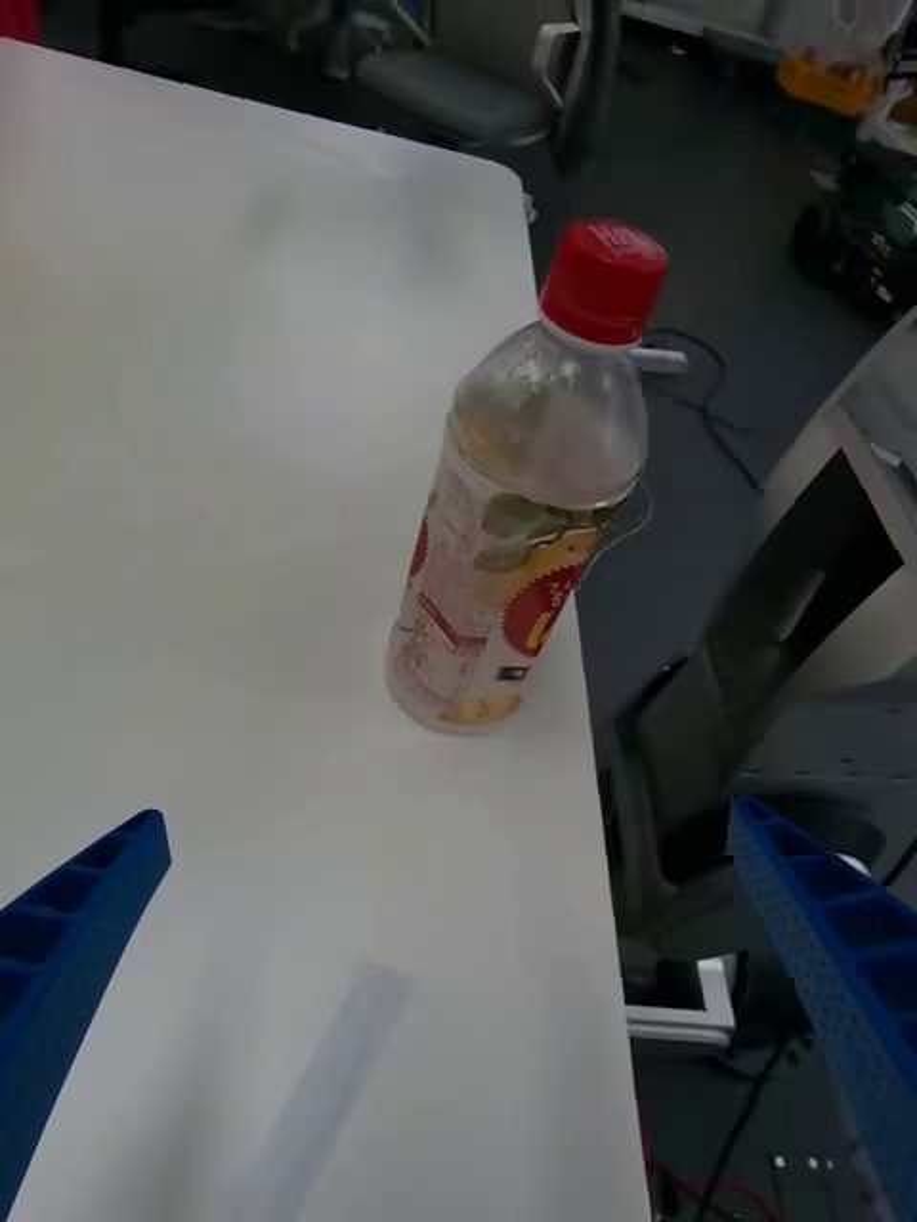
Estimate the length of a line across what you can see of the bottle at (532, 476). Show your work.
Actual span ≈ 6.2 cm
Endpoints: (442, 453), (624, 500)
Span in the image = sqrt((624 - 442)^2 + (500 - 453)^2) = 188 px
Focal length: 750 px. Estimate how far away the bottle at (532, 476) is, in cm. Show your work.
Depth = focal length * actual span / span in the image = 750 * 6.2 / 188 = 24.7 cm
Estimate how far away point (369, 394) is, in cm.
49.7
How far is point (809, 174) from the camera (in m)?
3.803
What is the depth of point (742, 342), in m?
2.514
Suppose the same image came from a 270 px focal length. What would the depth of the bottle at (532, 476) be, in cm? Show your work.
Depth = focal length * actual span / span in the image = 270 * 6.2 / 188 = 8.9 cm
